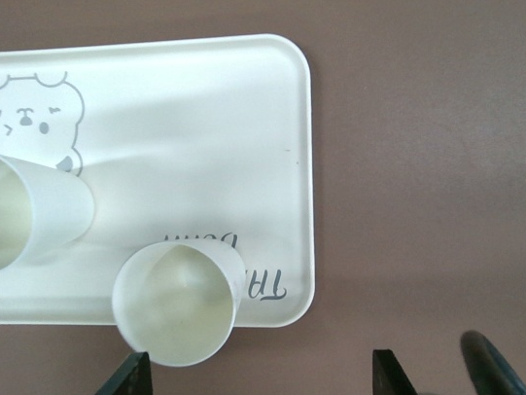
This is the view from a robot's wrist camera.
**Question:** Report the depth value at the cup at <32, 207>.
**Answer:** 0.229 meters.

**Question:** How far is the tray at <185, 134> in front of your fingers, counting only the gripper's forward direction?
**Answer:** 0.145 meters.

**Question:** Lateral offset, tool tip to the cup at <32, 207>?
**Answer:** Left 0.144 meters.

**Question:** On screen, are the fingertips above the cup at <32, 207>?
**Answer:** No.

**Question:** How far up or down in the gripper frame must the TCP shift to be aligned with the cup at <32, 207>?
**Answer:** Up 0.059 meters.

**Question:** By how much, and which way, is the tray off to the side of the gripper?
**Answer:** Left 0.067 meters.

